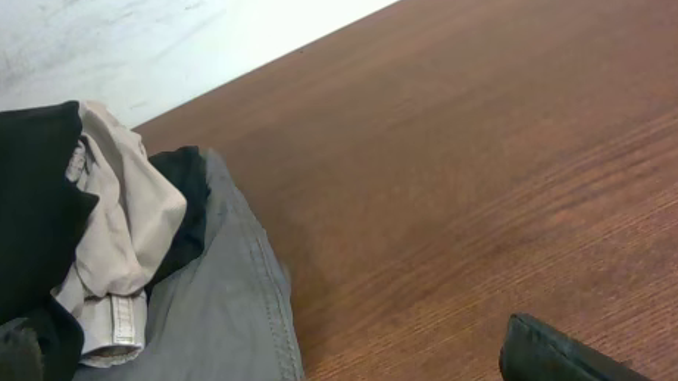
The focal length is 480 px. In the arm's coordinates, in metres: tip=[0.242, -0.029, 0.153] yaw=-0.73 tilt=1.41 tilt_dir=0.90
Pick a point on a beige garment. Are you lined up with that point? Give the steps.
Beige garment: pixel (134, 221)
Going straight down, the gripper lands: below the image
Offset right in the image ≈ -0.101 m
Offset up in the image ≈ 0.135 m
Image right, in the arm's axes = (cos(yaw), sin(yaw)) = (cos(-0.73), sin(-0.73)) = (0.745, -0.667)
Image up, in the arm's axes = (-sin(yaw), cos(yaw)) = (0.667, 0.745)
Move = offset right × image right + offset up × image up = -0.101 × (0.745, -0.667) + 0.135 × (0.667, 0.745) = (0.015, 0.168) m
Goal = tip + move = (0.242, -0.029) + (0.015, 0.168) = (0.257, 0.139) m
Distance to move = √(0.015² + 0.168²) = 0.169 m
Lined up (within 0.02 m)? 0.169 ≥ 0.02, so no
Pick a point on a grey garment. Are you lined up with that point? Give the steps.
Grey garment: pixel (219, 356)
Going straight down, the gripper lands: below the image
Offset right in the image ≈ -0.074 m
Offset up in the image ≈ 0.087 m
Image right, in the arm's axes = (cos(yaw), sin(yaw)) = (cos(-0.73), sin(-0.73)) = (0.745, -0.667)
Image up, in the arm's axes = (-sin(yaw), cos(yaw)) = (0.667, 0.745)
Move = offset right × image right + offset up × image up = -0.074 × (0.745, -0.667) + 0.087 × (0.667, 0.745) = (0.003, 0.114) m
Goal = tip + move = (0.242, -0.029) + (0.003, 0.114) = (0.245, 0.085) m
Distance to move = √(0.003² + 0.114²) = 0.114 m
Lined up (within 0.02 m)? 0.114 ≥ 0.02, so no
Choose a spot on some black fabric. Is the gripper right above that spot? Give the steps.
Black fabric: pixel (180, 164)
Going straight down, the gripper lands: below the image
Offset right in the image ≈ -0.116 m
Offset up in the image ≈ 0.252 m
Image right, in the arm's axes = (cos(yaw), sin(yaw)) = (cos(-0.73), sin(-0.73)) = (0.745, -0.667)
Image up, in the arm's axes = (-sin(yaw), cos(yaw)) = (0.667, 0.745)
Move = offset right × image right + offset up × image up = -0.116 × (0.745, -0.667) + 0.252 × (0.667, 0.745) = (0.082, 0.265) m
Goal = tip + move = (0.242, -0.029) + (0.082, 0.265) = (0.324, 0.236) m
Distance to move = √(0.082² + 0.265²) = 0.277 m
Lined up (within 0.02 m)? 0.277 ≥ 0.02, so no
